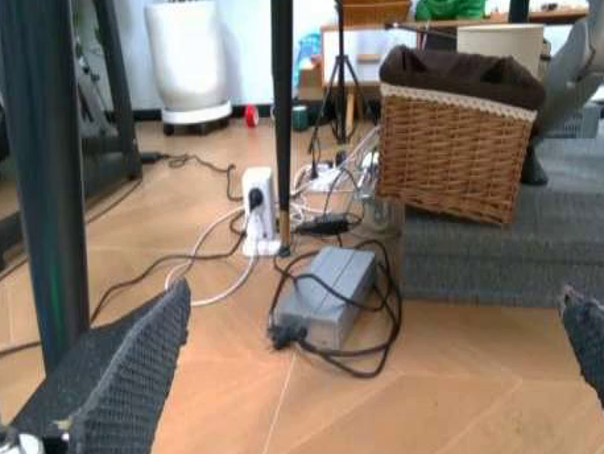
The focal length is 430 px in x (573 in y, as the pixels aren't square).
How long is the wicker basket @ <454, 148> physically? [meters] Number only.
0.283
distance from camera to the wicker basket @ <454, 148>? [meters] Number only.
0.859
